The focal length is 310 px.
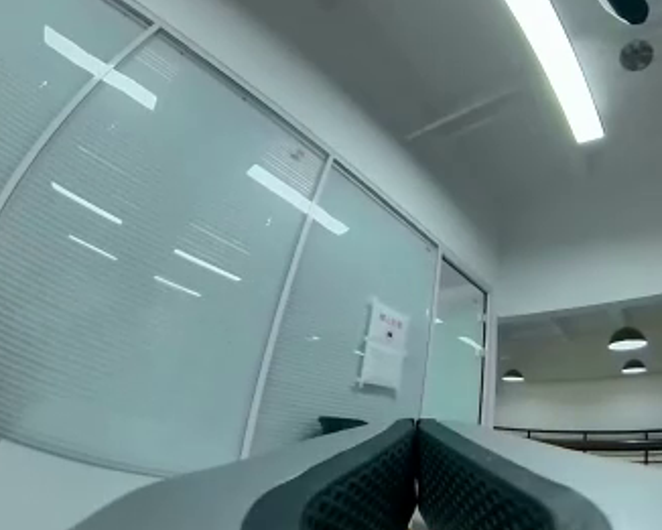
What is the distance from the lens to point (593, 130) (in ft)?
5.011

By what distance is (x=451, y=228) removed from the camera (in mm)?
2692

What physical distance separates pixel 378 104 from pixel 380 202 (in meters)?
0.891

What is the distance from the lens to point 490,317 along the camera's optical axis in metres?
2.940

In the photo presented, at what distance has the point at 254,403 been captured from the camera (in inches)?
50.66

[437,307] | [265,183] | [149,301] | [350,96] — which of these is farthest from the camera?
[437,307]

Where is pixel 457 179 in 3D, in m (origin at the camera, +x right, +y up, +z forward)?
(1.309, 0.928, 2.990)

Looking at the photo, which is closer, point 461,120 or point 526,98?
point 526,98

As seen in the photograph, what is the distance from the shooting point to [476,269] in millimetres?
2872

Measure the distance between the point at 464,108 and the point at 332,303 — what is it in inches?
70.73

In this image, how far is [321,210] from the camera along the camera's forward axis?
5.772 ft

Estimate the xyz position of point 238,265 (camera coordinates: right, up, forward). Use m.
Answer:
(-0.412, 0.001, 1.397)

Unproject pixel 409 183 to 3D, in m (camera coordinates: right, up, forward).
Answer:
(0.611, 0.666, 2.380)

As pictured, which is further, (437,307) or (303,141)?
(437,307)

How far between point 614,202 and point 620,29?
190.4 centimetres

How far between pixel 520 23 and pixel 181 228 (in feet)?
6.498

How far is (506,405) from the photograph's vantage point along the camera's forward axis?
21.930ft

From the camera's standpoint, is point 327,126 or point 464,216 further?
point 464,216

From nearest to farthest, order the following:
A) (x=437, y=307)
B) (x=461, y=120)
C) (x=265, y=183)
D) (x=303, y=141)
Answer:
(x=265, y=183) < (x=303, y=141) < (x=437, y=307) < (x=461, y=120)

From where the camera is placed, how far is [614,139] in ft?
7.223

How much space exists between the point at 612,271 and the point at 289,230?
3041 mm

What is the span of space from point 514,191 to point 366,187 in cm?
248.3

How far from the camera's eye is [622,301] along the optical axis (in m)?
2.044
